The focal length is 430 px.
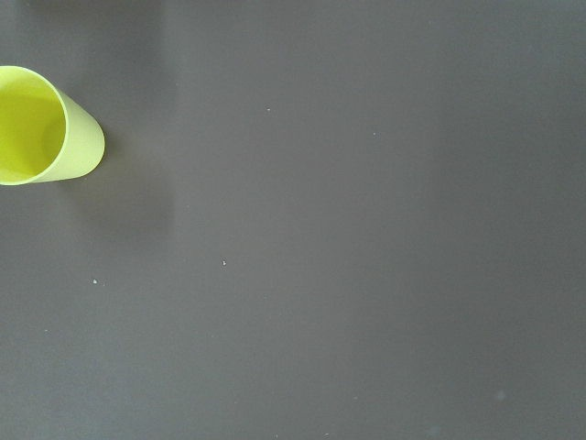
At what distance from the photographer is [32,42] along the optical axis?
0.34m

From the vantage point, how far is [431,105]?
1.161 feet

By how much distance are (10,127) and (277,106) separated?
198mm

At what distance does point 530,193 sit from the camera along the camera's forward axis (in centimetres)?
35.9

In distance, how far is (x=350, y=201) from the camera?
1.165 feet

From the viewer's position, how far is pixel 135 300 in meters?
0.35

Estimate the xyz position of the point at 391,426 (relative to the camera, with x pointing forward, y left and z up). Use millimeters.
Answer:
(364, -84, -175)

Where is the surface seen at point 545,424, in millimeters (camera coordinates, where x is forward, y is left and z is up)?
(368, -219, -176)

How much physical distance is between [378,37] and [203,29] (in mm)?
143

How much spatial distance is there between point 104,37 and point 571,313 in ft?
1.49

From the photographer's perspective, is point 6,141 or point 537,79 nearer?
point 6,141

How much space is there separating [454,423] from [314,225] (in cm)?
20.9

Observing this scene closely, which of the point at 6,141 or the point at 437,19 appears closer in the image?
the point at 6,141

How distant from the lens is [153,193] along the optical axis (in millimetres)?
351

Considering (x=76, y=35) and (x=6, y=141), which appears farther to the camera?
(x=76, y=35)

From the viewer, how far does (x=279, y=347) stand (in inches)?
14.12

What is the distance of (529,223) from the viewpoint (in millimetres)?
360
